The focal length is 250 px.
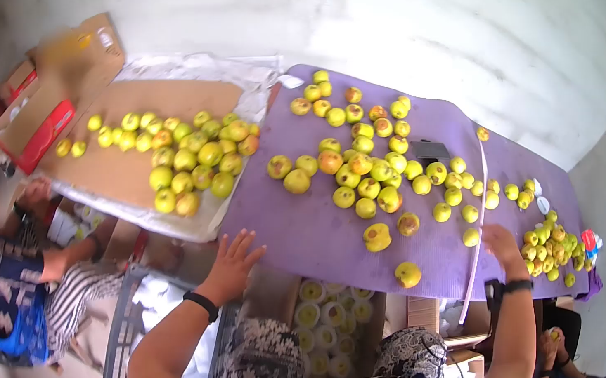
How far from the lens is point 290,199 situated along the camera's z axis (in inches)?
26.04

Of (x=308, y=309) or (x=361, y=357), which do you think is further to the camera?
(x=361, y=357)

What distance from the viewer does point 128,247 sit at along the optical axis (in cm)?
75.2

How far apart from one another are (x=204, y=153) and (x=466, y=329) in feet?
3.827

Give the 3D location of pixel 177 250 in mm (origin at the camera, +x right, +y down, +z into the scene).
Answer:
(-494, 242, 889)

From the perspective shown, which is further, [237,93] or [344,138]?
[237,93]

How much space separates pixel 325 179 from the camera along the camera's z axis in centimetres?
69.3

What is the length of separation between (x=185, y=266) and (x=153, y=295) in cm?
24.2

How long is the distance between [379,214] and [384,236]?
10.1cm

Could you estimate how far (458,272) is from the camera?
59.3 cm

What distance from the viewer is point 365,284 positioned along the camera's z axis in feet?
1.863

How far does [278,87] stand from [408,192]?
599mm

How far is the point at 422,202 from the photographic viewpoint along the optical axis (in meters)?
0.698

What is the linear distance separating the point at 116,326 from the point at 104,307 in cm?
42.8

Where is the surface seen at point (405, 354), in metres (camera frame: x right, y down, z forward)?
(0.235, 0.375, 0.449)

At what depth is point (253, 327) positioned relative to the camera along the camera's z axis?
0.441 metres

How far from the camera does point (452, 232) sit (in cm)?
65.8

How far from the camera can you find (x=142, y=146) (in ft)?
2.170

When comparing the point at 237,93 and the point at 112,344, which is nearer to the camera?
the point at 112,344

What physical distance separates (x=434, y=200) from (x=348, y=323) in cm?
48.0

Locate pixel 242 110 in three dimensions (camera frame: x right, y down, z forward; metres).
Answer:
(-0.204, -0.268, 0.820)
